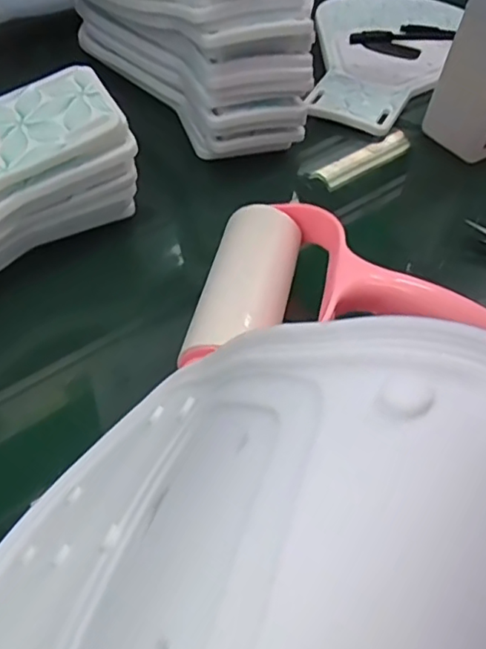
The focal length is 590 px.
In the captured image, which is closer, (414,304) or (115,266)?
(414,304)

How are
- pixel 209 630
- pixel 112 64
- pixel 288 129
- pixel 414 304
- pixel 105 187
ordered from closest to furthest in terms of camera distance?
pixel 209 630
pixel 414 304
pixel 105 187
pixel 288 129
pixel 112 64

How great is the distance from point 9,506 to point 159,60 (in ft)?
2.143

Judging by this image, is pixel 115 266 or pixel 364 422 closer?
pixel 364 422

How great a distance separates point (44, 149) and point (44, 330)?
145 millimetres

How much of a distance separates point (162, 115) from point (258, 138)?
0.107 m

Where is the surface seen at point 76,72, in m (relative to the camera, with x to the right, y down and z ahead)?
(-0.097, -0.146, 0.330)

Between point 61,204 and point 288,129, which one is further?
point 288,129

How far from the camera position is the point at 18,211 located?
0.306 m

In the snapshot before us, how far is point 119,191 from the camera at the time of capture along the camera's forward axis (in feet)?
1.119

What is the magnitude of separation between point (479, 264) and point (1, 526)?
28.61 inches

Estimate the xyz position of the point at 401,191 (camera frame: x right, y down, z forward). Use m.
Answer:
(0.122, -0.103, 0.457)

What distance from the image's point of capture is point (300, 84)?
0.375 meters

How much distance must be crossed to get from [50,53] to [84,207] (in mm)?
249

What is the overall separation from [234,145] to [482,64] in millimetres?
168

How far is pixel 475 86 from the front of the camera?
0.396 m

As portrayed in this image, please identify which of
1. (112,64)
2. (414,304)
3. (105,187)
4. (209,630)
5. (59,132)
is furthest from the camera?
(112,64)

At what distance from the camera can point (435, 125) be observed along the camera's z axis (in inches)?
17.18

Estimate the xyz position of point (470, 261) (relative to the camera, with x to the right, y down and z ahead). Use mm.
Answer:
(140, -39, 371)

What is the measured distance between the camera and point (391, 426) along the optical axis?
0.088 metres

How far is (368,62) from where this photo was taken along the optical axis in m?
0.512

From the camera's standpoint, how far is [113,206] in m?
0.352

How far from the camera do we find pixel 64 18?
1.685 ft
